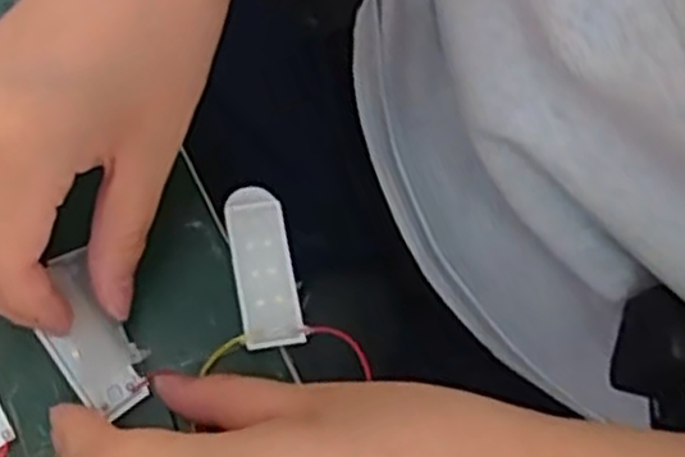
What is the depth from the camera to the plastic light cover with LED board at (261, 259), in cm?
31.8
